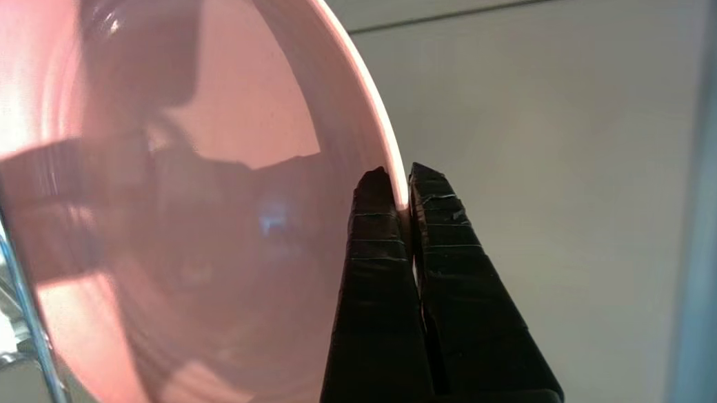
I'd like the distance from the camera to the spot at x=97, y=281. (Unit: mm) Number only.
200
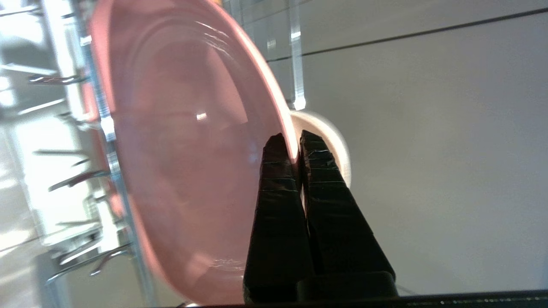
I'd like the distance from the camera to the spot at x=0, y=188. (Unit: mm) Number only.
486
